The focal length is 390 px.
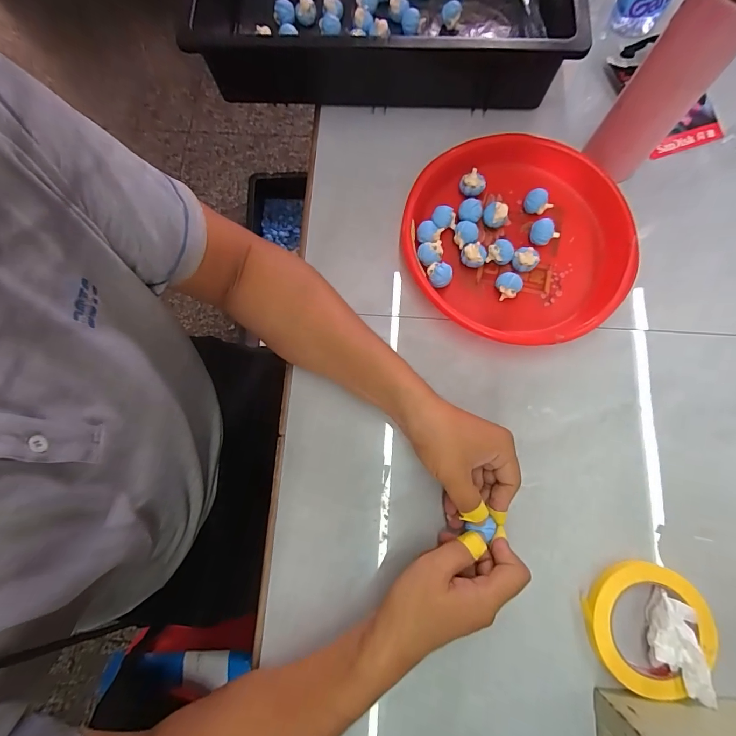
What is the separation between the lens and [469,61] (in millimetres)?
420

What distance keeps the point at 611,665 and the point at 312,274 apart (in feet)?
1.530

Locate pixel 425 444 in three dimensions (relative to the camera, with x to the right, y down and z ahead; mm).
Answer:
(52, 68, 346)

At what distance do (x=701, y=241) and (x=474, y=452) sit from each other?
0.387m

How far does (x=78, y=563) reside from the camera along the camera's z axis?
0.929 ft

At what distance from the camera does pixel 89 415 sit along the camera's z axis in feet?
0.898

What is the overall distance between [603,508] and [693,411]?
153mm

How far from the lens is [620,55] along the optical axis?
490 millimetres

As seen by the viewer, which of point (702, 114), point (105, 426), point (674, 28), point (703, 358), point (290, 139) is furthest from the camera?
point (290, 139)

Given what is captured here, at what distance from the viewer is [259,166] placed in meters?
1.317

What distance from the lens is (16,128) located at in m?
0.212

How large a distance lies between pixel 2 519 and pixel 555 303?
0.505 m

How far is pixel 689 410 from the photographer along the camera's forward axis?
42.6 cm

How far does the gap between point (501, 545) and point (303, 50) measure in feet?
1.743

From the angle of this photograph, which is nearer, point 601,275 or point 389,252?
point 601,275

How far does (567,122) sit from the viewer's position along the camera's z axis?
64.5 cm

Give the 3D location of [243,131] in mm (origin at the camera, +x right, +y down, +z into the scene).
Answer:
(-436, -827, 1356)

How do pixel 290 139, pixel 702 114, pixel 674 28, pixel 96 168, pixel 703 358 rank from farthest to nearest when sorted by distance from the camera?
pixel 290 139 → pixel 702 114 → pixel 703 358 → pixel 674 28 → pixel 96 168

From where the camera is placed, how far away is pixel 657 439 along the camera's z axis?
419 millimetres

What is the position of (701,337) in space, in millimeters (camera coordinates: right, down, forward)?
(376, -35, 437)

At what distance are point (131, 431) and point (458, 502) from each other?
28.4cm

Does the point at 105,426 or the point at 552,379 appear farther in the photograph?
the point at 552,379

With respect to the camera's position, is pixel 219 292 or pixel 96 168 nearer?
pixel 96 168
